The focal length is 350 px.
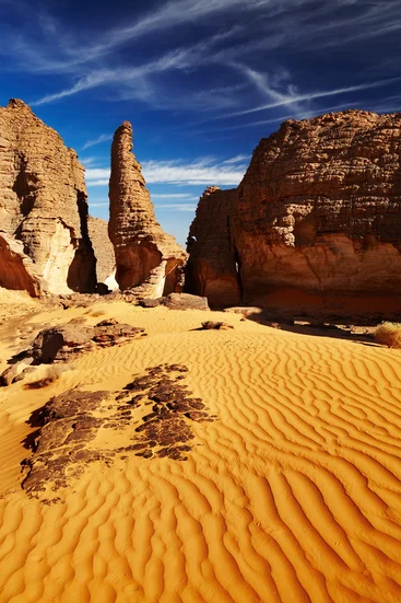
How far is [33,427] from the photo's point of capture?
6072 millimetres

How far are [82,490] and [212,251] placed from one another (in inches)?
722

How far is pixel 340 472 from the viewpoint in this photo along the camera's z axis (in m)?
3.37

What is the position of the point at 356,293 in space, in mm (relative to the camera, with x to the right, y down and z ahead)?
(7560, -363, 16943)

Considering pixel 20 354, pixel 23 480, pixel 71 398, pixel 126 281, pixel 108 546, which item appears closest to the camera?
pixel 108 546

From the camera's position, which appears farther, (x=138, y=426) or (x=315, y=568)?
(x=138, y=426)

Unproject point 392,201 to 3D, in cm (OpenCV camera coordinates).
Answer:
(850, -439, 1555)

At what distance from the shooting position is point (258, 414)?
500 cm

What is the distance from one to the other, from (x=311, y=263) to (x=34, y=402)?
1434 centimetres

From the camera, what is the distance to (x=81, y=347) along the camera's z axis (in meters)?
10.2

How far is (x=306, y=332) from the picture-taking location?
12.5m

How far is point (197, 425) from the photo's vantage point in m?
5.01

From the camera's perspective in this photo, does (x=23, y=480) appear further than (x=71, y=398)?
No

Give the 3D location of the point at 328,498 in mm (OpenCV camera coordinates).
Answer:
(1130, 1738, 3059)

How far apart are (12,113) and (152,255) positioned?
10.8 m

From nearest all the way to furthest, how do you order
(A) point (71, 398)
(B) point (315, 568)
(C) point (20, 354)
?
(B) point (315, 568) < (A) point (71, 398) < (C) point (20, 354)

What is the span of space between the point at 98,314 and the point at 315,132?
1385 cm

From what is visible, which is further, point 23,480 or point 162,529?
point 23,480

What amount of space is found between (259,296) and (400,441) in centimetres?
1614

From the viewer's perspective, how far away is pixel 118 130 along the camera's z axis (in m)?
19.8

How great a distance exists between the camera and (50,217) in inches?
745

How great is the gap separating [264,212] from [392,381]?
14675 mm

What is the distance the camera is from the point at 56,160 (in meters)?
20.0
